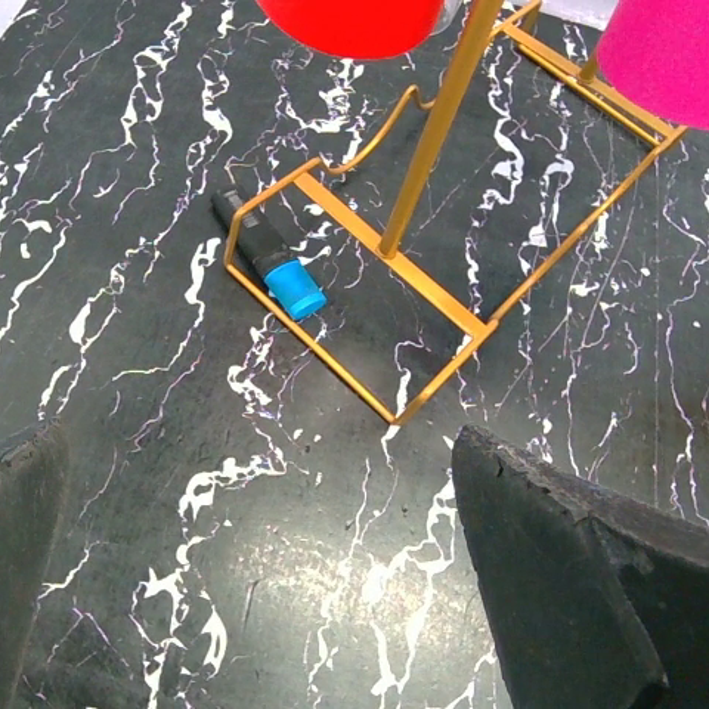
From the wrist camera view, is the blue cap on the gripper's left side? -> no
Tool tip moves 100 mm along its heading. Still short of the blue cap afterwards? -> yes
